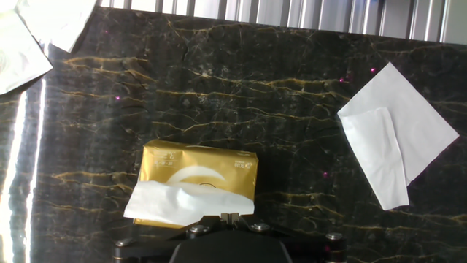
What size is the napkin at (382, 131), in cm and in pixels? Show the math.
True span ≈ 13.1 cm
Endpoints: (351, 98), (421, 172)
Apparent span = √((421 − 351)² + (172 − 98)²) = 102 px
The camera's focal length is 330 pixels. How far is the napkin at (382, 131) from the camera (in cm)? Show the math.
Distance = focal length × true span / apparent span = 330 × 13.1 / 102 = 42.4 cm
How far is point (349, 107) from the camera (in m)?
0.423
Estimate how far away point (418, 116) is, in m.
0.424
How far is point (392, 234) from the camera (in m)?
0.430
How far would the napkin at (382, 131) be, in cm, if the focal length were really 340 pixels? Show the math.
Distance = focal length × true span / apparent span = 340 × 13.1 / 102 = 43.7 cm
